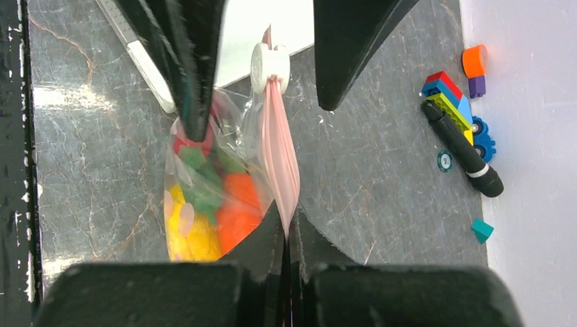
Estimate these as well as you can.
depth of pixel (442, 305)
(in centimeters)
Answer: Somewhere near 3.1 cm.
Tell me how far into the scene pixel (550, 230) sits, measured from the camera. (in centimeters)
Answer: Looks like 55.4 cm.
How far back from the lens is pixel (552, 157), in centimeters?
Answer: It's about 54.9 cm away.
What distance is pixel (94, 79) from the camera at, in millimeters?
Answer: I'd estimate 330 mm.
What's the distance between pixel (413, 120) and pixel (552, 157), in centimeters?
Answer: Best guess: 25.2 cm.
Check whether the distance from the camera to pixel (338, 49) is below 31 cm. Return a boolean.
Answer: true
